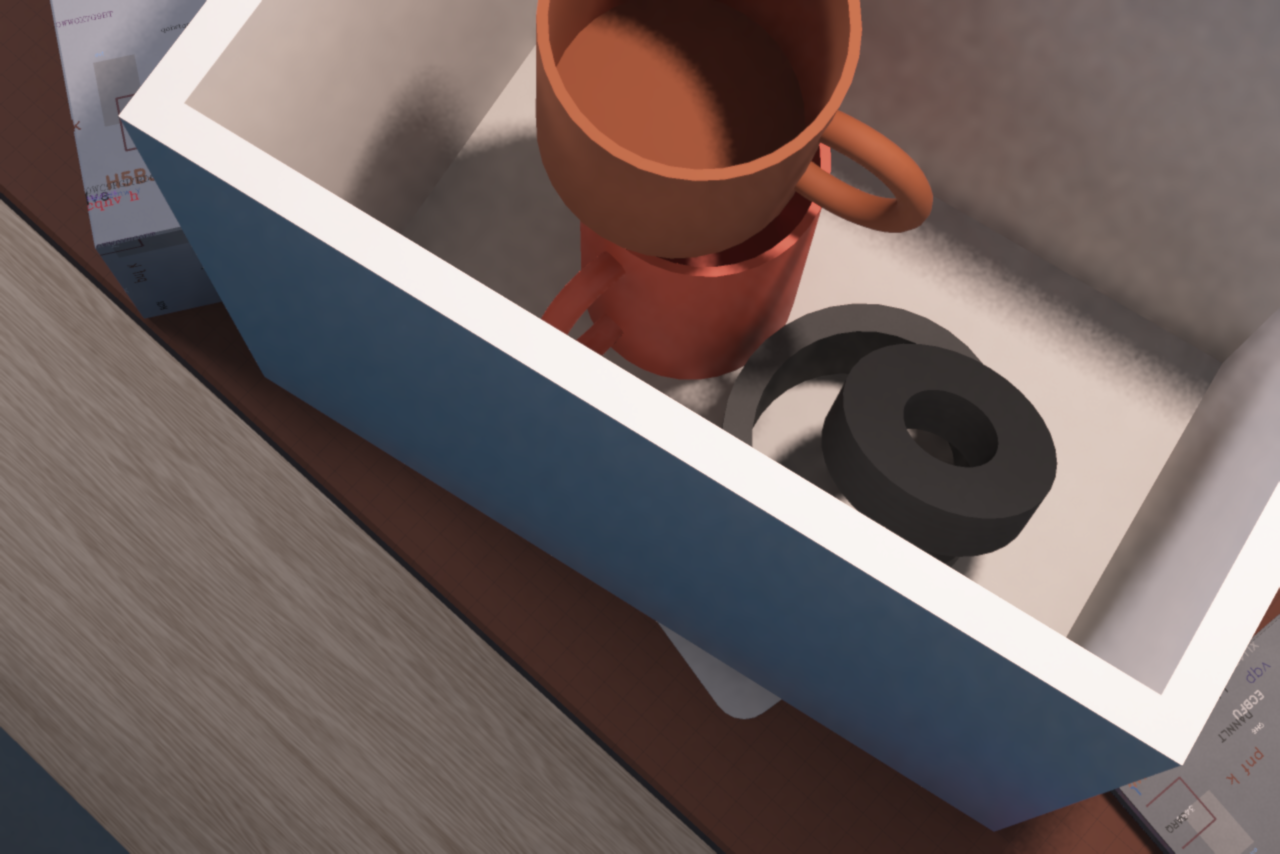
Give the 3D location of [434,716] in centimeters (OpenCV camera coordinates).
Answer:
(-15.6, 22.0, 147.9)

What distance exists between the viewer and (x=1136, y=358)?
0.701 meters

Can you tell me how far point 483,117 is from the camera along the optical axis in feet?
2.363

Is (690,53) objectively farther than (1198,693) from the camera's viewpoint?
Yes

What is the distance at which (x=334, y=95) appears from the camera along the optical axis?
1.882 feet

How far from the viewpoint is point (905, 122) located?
679mm

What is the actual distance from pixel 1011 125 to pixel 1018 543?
0.147m

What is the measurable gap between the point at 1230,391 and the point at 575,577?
229 millimetres

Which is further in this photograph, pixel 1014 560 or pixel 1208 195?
pixel 1014 560

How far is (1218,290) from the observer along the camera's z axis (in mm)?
656

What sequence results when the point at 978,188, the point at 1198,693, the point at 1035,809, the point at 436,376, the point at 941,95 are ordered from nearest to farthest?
the point at 1198,693, the point at 436,376, the point at 1035,809, the point at 941,95, the point at 978,188

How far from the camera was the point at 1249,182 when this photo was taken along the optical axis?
1.924 ft

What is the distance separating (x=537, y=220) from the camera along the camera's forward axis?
27.96 inches

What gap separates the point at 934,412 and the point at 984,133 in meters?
0.101

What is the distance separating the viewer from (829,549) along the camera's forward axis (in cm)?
45.7

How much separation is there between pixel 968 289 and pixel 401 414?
221 millimetres

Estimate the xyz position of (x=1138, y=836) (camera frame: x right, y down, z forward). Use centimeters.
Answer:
(16.9, 13.9, 65.8)

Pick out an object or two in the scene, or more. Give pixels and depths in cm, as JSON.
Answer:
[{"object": "mug", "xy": [707, 117], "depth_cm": 59.6}]
